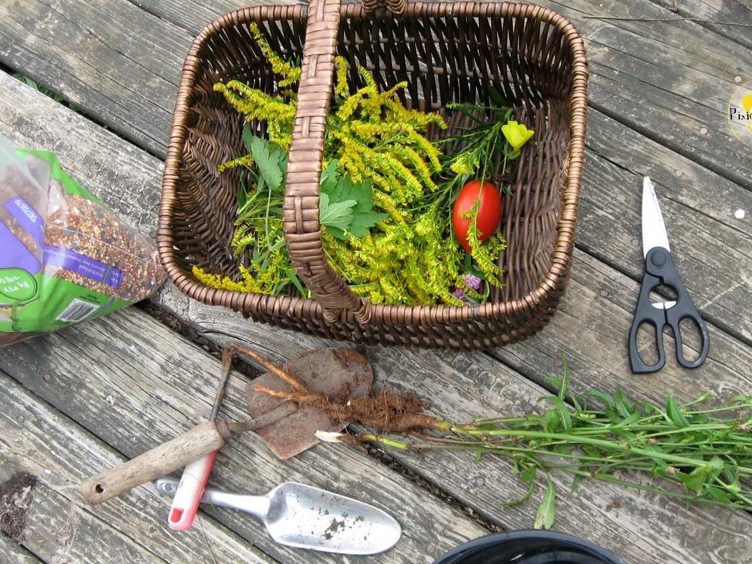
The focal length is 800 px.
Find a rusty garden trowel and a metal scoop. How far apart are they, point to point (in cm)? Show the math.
Rusty garden trowel: pixel (263, 414), depth: about 86.8 cm
Metal scoop: pixel (309, 518), depth: about 85.6 cm
Offset in the image plane: about 12.1 cm
Depth offset = 86.8 - 85.6 = 1.2 cm
Distance = sqrt(offset in the image plane^2 + depth offset^2) = sqrt(12.1^2 + 1.2^2) = 12.2 cm
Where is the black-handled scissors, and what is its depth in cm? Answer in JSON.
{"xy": [655, 280], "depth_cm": 85.9}
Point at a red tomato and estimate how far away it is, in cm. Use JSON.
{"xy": [483, 214], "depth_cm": 81.1}
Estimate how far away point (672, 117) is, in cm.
90.1
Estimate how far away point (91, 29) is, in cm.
97.6
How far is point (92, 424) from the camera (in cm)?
90.3
